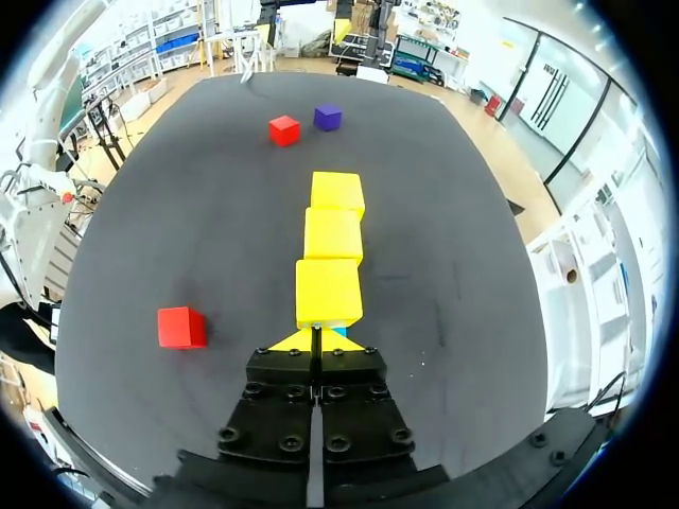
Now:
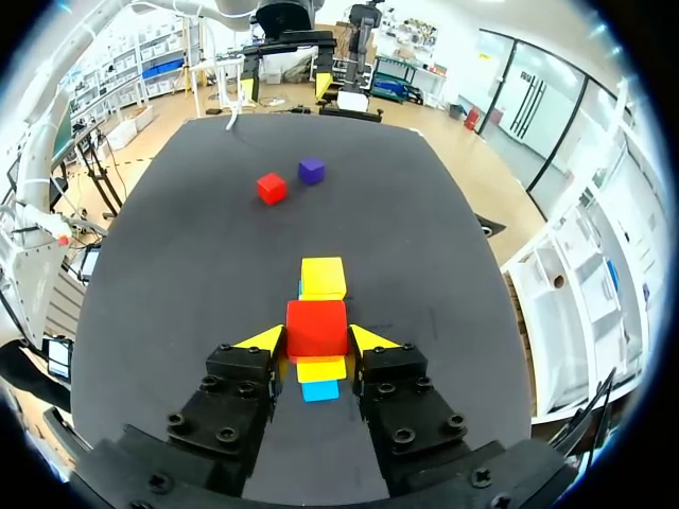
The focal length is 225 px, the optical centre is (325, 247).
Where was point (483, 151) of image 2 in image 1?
[503, 138]
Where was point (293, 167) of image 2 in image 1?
[309, 114]
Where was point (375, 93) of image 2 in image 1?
[395, 71]
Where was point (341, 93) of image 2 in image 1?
[360, 68]
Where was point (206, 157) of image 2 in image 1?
[218, 107]
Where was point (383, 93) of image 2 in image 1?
[403, 72]
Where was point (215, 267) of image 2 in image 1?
[216, 205]
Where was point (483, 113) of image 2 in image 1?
[504, 101]
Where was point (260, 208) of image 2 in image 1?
[272, 150]
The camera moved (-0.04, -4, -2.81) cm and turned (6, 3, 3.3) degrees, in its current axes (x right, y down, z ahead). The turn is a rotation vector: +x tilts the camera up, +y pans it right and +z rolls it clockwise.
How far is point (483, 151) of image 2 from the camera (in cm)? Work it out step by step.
Match in image 1: (503, 138)
Lens distortion: too large to triangulate
Depth: about 247.9 cm
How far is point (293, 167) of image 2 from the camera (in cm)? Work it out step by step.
Match in image 1: (309, 114)
Lens distortion: too large to triangulate
Depth: about 37.3 cm
